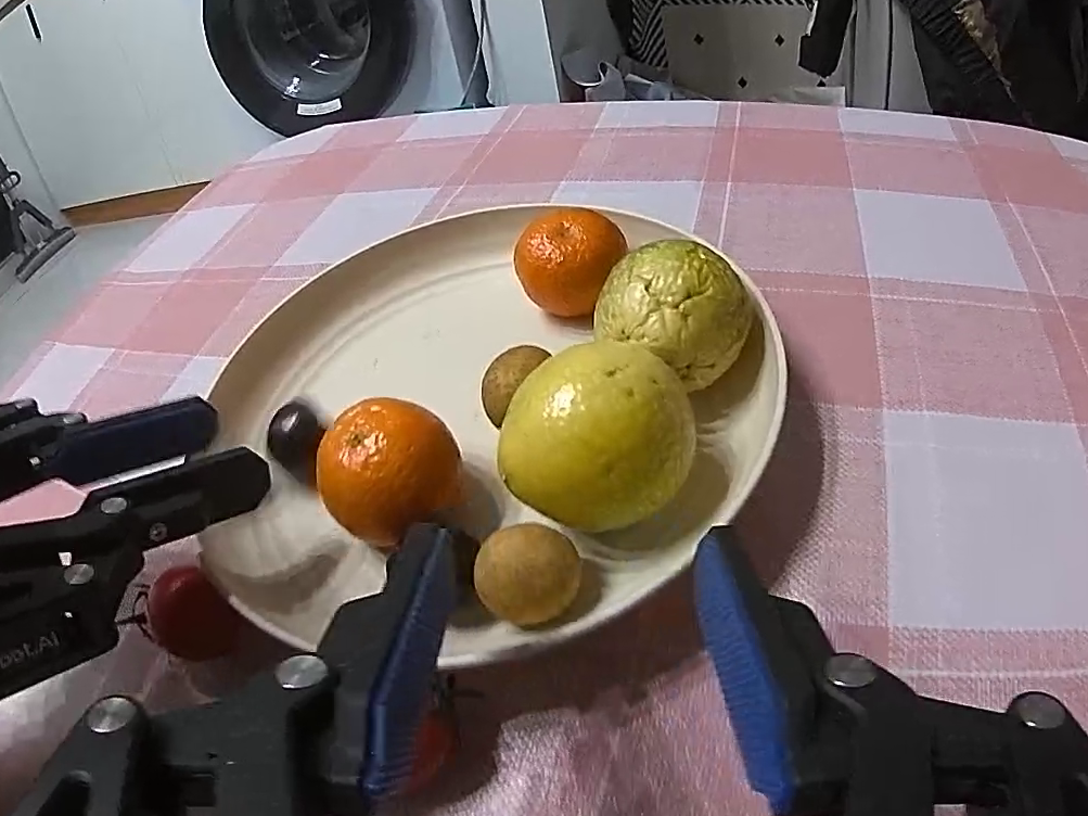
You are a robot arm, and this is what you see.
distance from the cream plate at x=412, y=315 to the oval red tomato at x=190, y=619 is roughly 15.2 centimeters
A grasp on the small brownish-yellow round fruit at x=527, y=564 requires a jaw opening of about 2.5 centimeters.
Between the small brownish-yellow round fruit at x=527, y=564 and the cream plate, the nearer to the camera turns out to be the small brownish-yellow round fruit.
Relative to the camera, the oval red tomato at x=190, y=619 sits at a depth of 15.5 centimeters.
